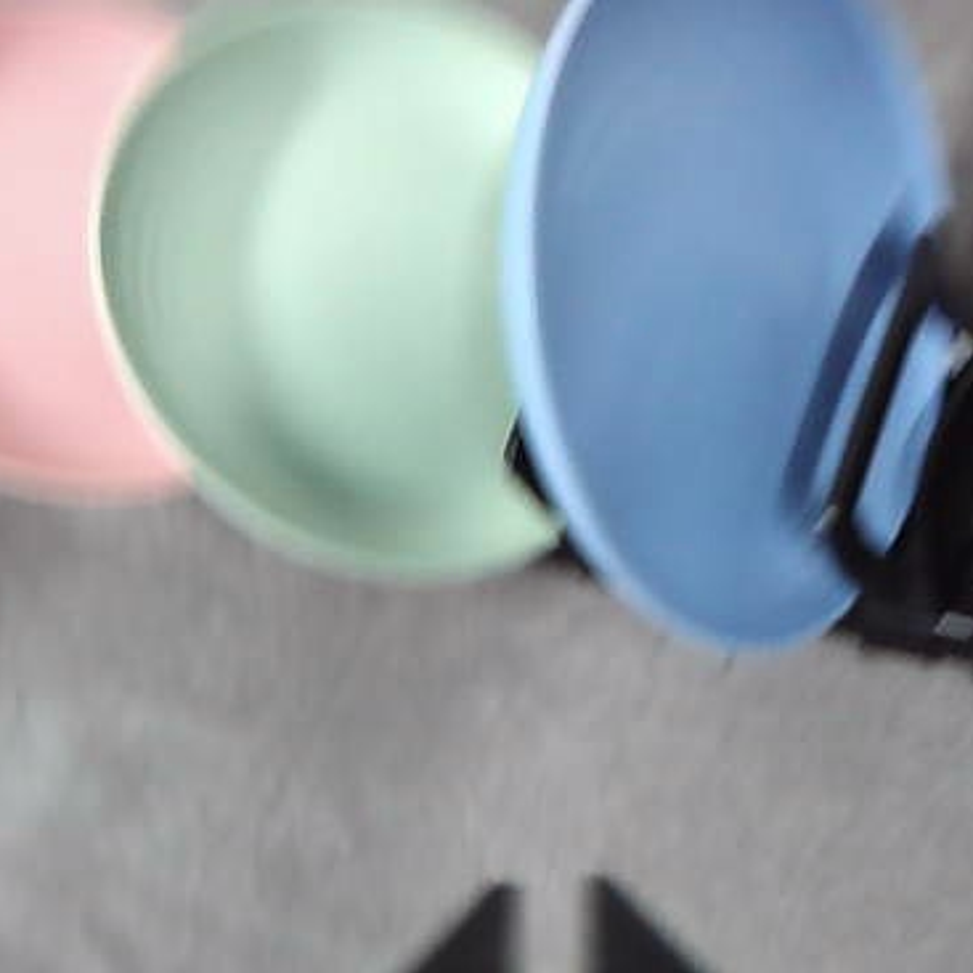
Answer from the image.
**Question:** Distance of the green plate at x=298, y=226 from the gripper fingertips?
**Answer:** 34.2 centimeters.

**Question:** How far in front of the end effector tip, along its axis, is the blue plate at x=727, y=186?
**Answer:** 26.6 centimeters.

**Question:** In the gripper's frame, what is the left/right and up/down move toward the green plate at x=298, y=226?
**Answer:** 8.5 centimeters to the left / 5.3 centimeters up.

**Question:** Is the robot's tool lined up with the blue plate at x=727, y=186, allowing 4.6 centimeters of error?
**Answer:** No.

